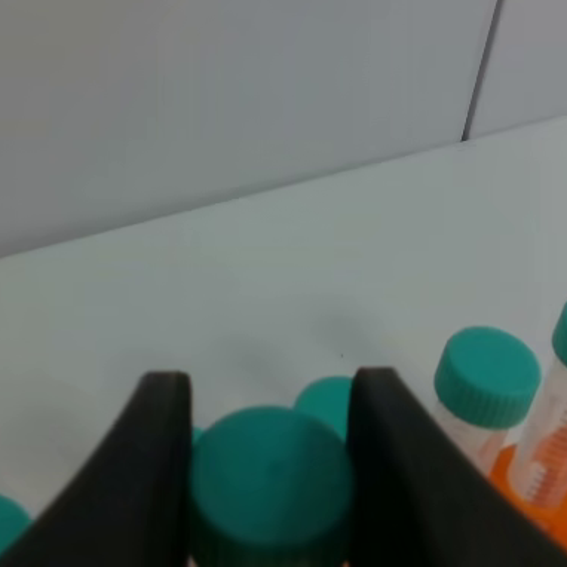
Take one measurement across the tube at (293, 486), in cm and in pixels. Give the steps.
Physical span ≈ 1.9 cm
Opposite edges: (190, 486), (352, 486)
Span in the image = 352 - 190 = 162 px
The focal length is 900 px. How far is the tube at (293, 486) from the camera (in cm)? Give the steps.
Distance = focal length * physical span / span in the image = 900 * 1.9 / 162 = 10.6 cm
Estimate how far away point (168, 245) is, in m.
0.414
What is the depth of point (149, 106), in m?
0.393
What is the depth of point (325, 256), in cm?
41.7
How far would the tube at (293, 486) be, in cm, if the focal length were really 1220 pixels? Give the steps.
Distance = focal length * physical span / span in the image = 1220 * 1.9 / 162 = 14.3 cm
